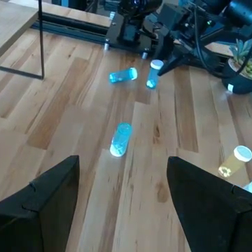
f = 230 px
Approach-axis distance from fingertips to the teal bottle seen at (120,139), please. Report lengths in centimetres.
23.3
